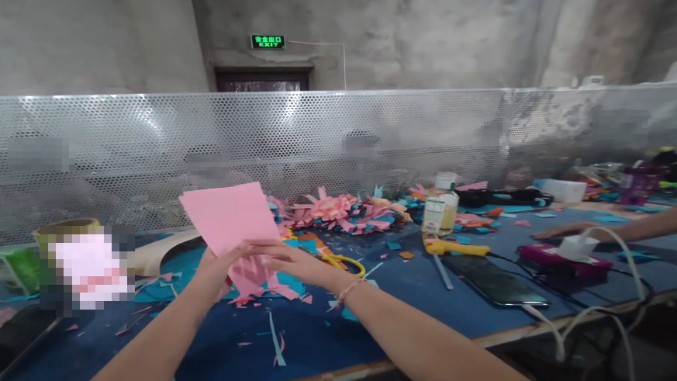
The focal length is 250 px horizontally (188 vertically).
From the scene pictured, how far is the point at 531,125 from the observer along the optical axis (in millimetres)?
1086

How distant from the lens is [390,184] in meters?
0.988

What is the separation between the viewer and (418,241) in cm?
62.6

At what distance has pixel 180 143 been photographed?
1.096 metres

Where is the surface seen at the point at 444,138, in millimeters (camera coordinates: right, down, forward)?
(404, -272, 1142)

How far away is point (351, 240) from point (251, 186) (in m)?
0.333

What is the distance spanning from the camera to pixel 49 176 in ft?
2.887

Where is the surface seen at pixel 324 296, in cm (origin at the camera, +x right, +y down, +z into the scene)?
(-2.4, 22.5, 39.1)

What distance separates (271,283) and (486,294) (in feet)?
1.109

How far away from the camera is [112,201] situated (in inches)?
36.40

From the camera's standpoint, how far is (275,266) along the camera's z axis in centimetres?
31.2

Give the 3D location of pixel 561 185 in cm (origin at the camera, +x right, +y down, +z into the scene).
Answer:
(71.9, -1.6, 101.6)

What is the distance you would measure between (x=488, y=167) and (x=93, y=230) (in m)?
1.279

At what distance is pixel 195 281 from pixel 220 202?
0.149 metres

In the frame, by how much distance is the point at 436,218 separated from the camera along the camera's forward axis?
66.4cm

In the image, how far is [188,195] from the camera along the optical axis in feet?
1.049
